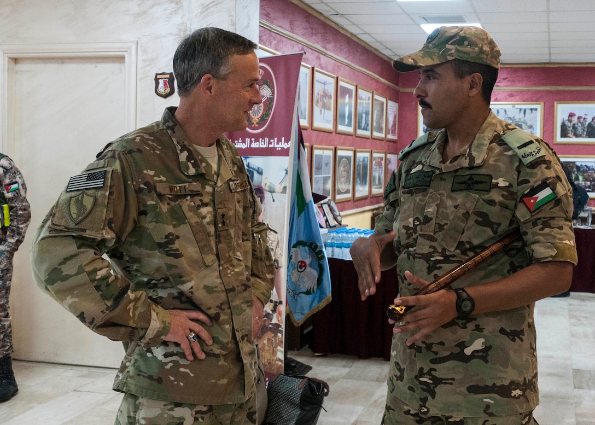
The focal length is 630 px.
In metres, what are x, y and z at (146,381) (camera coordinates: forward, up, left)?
(1.65, -0.44, 0.40)

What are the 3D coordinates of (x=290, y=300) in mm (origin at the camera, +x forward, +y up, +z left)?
(4250, -591, 46)

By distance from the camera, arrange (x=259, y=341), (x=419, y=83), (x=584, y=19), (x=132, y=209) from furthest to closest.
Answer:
(x=584, y=19) > (x=259, y=341) > (x=419, y=83) > (x=132, y=209)

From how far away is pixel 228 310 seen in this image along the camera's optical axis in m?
1.73

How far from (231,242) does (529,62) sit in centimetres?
998

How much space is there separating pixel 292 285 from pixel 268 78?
137cm

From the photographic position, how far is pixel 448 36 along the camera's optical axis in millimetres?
1802

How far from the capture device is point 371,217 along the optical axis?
9.93 m

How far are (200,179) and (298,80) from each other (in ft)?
7.07

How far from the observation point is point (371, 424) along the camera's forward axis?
3.84 metres

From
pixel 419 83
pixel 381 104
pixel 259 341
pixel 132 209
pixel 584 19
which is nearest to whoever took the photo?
pixel 132 209

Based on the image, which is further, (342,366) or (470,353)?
(342,366)

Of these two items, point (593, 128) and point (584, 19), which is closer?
point (584, 19)

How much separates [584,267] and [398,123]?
4641mm

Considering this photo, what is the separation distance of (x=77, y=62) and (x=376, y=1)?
3485mm

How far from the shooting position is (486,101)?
185 centimetres

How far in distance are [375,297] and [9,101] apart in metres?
3.22

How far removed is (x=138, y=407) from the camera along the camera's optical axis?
1.66 m

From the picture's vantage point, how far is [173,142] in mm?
1750

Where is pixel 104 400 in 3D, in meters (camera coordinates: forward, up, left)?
(4.10, -1.22, 1.26)

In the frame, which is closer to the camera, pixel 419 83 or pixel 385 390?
pixel 419 83

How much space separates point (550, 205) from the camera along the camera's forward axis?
5.28 ft

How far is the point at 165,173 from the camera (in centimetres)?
169
